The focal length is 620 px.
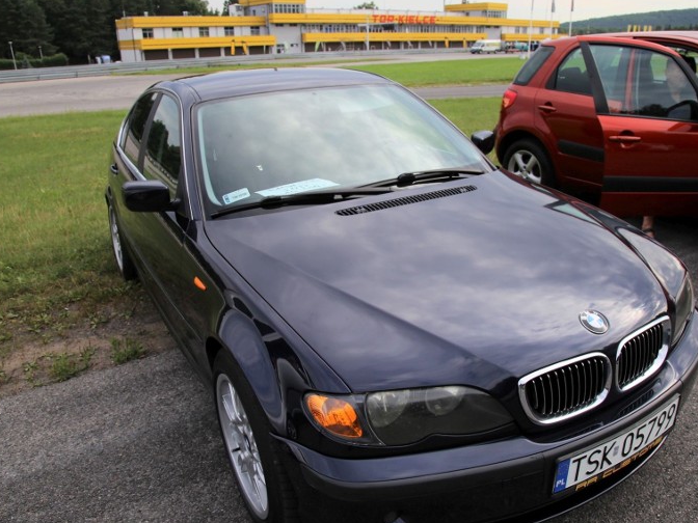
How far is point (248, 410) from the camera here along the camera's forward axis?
2176 mm

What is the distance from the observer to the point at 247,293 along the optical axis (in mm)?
2315

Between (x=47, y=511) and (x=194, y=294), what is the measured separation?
1046mm

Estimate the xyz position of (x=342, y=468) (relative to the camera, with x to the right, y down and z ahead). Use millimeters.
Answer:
(-19, 607, 1846)

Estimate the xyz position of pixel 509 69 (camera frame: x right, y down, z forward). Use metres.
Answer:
(9.14, -10.97, 34.95)

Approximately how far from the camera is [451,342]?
197 centimetres

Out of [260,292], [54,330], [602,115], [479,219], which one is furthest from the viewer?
[602,115]

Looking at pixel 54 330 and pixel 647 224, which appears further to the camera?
pixel 647 224

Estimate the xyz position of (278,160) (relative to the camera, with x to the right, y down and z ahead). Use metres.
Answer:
(-0.34, -0.49, 3.05)

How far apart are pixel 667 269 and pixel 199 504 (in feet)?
7.16

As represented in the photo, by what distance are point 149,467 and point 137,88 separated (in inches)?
1183

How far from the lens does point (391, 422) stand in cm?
187

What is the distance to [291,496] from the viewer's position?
2.05 m

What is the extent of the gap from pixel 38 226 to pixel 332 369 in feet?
18.2

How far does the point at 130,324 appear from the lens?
4.34 metres

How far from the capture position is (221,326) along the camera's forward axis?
7.86 ft

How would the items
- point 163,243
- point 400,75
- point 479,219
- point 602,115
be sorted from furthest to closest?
point 400,75, point 602,115, point 163,243, point 479,219

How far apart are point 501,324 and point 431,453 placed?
1.59 ft

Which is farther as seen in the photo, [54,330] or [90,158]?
[90,158]

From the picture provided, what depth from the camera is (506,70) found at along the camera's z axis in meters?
33.9

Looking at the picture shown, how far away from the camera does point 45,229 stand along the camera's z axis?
6352 mm

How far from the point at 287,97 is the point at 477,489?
234 cm

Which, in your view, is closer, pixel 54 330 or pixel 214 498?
pixel 214 498
